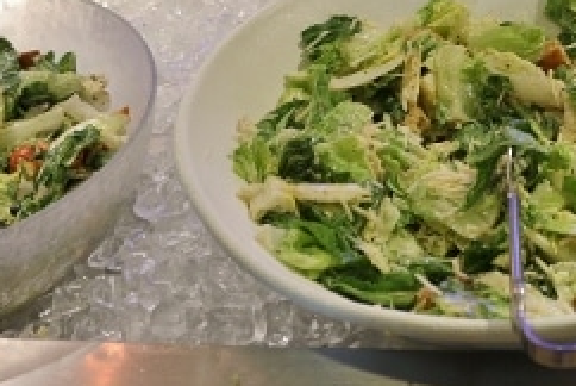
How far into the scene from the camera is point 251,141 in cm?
86

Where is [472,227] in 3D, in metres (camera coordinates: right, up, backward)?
(0.13, -0.02, -0.75)

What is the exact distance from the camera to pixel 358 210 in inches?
30.8

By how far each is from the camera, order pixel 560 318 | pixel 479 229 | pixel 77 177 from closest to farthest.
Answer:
pixel 560 318, pixel 479 229, pixel 77 177

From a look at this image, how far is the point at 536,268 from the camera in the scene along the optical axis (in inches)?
27.8

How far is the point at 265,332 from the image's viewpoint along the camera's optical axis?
2.54 feet

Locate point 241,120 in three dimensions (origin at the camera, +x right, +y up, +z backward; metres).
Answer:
(-0.04, 0.06, -0.90)

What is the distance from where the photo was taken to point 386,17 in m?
1.00

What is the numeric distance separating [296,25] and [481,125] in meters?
0.21

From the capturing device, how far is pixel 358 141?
32.7 inches

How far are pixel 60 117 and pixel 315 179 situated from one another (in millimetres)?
258

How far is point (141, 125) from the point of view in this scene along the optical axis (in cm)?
87

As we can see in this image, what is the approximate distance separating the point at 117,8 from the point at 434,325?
0.68 meters

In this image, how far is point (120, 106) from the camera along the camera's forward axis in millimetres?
995

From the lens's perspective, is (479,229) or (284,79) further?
(284,79)

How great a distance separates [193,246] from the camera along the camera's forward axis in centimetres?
87

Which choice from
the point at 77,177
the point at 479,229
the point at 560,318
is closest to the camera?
the point at 560,318

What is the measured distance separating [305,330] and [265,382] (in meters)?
0.08

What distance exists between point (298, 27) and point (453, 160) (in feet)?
0.73

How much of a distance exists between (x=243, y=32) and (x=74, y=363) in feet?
1.09

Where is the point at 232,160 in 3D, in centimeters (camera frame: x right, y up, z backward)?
(-4, 2, -85)

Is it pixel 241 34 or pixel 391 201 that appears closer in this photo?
pixel 391 201
